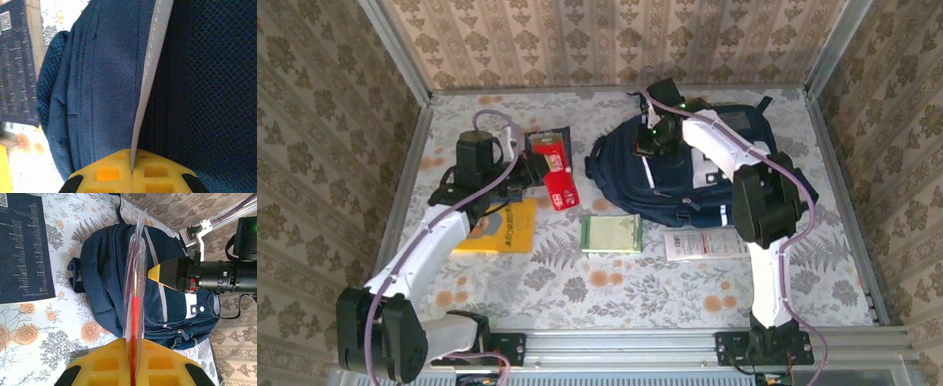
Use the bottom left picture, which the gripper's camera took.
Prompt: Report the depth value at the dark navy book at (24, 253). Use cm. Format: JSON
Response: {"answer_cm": 23.9}

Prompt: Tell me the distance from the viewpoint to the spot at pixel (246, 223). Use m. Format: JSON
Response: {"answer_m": 0.226}

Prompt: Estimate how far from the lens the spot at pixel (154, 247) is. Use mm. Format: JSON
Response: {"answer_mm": 366}

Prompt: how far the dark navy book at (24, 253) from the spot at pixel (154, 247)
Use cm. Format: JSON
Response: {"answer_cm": 25.9}

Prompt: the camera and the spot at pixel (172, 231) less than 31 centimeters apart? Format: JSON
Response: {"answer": false}

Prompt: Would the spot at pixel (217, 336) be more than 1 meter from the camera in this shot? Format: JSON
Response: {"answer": false}

